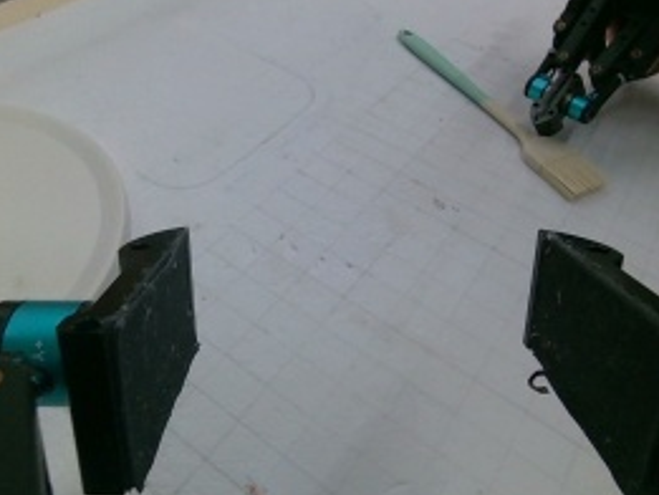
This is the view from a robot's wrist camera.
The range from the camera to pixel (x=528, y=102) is 39.9 cm.
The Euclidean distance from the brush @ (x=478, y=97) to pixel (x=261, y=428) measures 28.1 cm.
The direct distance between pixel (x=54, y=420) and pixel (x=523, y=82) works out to 38.0 cm.
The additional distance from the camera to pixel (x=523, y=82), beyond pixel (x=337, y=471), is 20.3 cm.
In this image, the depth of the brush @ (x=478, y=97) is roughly 39.1 cm.
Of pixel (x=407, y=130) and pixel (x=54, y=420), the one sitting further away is pixel (x=407, y=130).
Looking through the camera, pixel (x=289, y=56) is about 40.5 cm away.
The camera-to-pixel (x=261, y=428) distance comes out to 22.1 cm.
